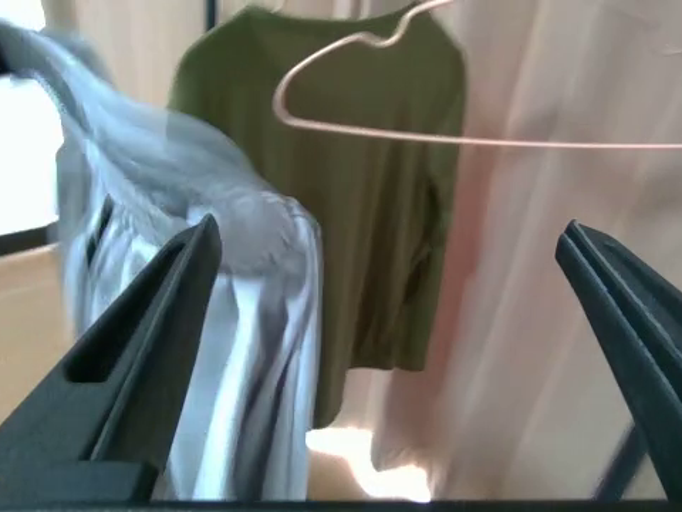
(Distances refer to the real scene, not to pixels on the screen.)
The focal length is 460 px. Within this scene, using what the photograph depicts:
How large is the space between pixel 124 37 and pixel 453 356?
40.96 inches

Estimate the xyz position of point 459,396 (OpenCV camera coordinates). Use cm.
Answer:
(21.4, 25.2, 81.9)

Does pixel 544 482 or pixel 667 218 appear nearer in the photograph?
pixel 667 218

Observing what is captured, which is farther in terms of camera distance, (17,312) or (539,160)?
(17,312)

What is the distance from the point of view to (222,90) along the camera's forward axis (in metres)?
0.499

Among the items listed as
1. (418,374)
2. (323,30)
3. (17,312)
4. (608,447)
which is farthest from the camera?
(17,312)

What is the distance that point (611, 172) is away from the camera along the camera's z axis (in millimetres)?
550

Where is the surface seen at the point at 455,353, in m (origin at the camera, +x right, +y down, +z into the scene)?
(0.200, 0.170, 0.796)

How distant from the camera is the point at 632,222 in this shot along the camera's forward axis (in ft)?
1.811

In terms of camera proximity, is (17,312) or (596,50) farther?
(17,312)

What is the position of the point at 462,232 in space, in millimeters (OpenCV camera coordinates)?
(191, -37, 713)

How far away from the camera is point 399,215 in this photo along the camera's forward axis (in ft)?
2.140

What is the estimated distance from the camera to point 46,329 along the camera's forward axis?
1.367 m

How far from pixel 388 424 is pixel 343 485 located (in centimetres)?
18.1

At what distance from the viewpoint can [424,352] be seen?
0.762 m

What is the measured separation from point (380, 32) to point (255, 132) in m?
0.178

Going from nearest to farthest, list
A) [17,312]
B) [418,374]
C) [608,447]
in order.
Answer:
[608,447], [418,374], [17,312]

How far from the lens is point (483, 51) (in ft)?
1.975

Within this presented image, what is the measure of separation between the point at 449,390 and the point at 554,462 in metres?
0.203

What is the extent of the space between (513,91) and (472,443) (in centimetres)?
61.3

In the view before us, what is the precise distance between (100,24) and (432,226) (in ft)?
3.388

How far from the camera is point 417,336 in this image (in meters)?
0.750

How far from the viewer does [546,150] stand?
59.4 centimetres
